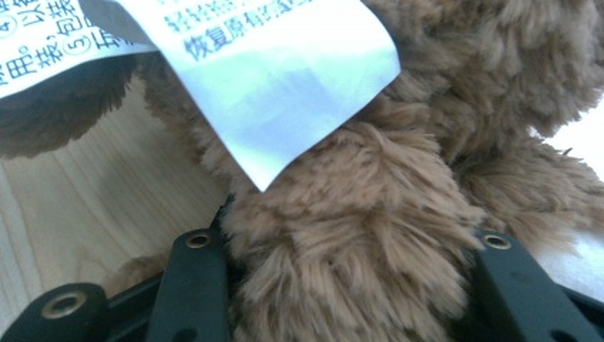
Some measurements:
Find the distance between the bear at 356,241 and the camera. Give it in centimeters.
6.4 cm.
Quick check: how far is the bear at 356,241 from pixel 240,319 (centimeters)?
2.8 cm.
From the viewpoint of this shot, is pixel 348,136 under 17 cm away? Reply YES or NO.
YES.
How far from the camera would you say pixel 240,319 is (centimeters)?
6.2 cm.
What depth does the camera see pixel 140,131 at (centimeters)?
15.3 cm.
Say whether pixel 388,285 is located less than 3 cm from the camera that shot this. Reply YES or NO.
NO.
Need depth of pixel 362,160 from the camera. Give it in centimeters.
7.1 cm.
